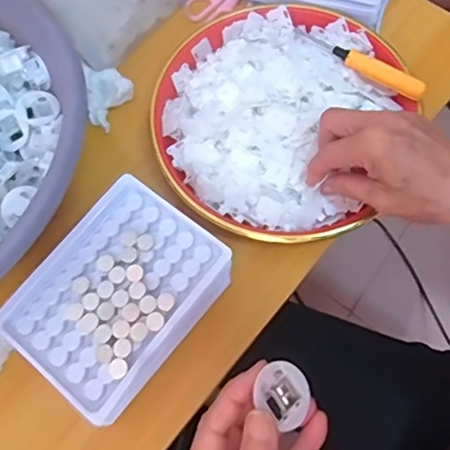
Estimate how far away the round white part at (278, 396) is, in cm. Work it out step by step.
Endpoints: (281, 360), (282, 433)
Actual size ≈ 3.9 cm
Apparent size = √((282 - 281)² + (433 - 360)²) = 73 px
Focal length ≈ 550 px
Distance = focal length × actual size / apparent size = 550 × 3.9 / 73 = 29.4 cm
